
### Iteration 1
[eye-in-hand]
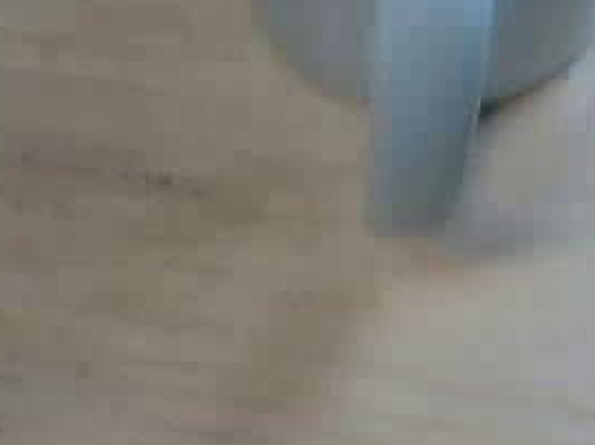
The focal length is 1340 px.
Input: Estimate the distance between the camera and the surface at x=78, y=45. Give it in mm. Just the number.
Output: 285
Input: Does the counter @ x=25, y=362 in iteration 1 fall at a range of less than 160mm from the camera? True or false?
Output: False

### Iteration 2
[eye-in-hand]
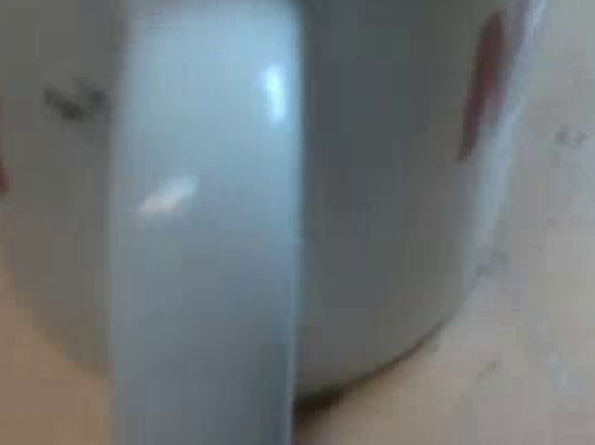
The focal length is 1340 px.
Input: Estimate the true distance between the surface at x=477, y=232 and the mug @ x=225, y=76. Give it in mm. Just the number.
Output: 79
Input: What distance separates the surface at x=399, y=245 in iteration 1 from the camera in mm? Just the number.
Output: 257

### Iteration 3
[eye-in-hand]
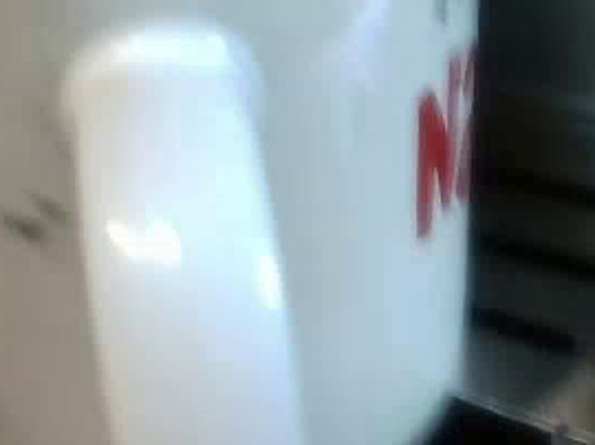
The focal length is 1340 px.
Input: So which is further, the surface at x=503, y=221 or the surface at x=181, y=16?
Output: surface at x=503, y=221
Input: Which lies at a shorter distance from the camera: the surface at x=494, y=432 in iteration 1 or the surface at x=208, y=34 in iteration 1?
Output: surface at x=494, y=432 in iteration 1
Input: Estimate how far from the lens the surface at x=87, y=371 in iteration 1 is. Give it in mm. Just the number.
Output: 249
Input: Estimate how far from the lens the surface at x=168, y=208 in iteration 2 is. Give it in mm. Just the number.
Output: 112
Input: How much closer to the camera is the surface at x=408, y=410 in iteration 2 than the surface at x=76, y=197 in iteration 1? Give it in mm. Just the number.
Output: 79
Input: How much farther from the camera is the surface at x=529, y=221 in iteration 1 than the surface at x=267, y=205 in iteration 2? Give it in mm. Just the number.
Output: 144
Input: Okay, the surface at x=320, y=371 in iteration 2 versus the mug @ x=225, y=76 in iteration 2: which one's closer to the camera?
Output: mug @ x=225, y=76 in iteration 2
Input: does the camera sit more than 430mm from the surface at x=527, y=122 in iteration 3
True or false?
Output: False
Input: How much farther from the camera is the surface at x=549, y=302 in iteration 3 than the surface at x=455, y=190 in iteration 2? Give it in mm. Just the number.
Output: 38
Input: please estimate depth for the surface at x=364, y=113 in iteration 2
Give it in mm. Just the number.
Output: 148
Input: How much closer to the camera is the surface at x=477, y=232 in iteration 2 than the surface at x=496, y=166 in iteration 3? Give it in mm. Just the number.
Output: 44
